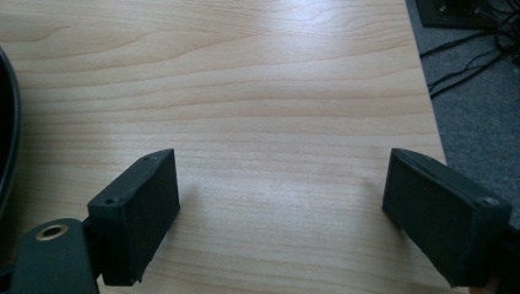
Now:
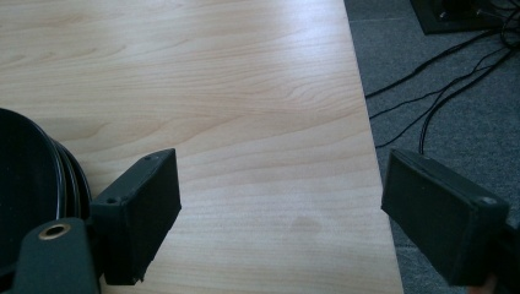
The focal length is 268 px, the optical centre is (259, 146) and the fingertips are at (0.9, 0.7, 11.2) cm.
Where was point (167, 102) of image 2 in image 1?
[152, 10]
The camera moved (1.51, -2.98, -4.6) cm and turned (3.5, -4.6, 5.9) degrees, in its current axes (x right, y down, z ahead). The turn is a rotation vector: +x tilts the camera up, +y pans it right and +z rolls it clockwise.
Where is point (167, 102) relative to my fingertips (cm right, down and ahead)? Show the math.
In image 1: (152, 10)
Lens distortion: small
With the camera's turn undone = (152, 10) rotated by (-3.5, 4.6, -5.9) degrees = (167, 43)
Disparity in y = 43 - 102 = -59 px
Pixels from centre = 43 - 146 = -103 px
Depth = (focal length * move down - pixels from centre * move ahead) / disparity = (268 * (-2.98) - (-103) * (-4.6)) / (-59) = (-798.64 - 473.8) / (-59) = -1272.44 / (-59) = 21.6 cm
Right of the camera = (x - centre x) * depth / focal length = (167 - 259) * 21.6 / 268 = -7.4 cm
Down from the camera = (y - centre y) * depth / focal length = (102 - 146) * 21.6 / 268 = -3.5 cm
Offset = (right, down, depth) - fingertips = (-7.4, -3.5, 21.6) - (0.9, 0.7, 11.2) = (-8.3, -4.2, 10.4) cm
If I closed now, would that point be between the fingertips? no
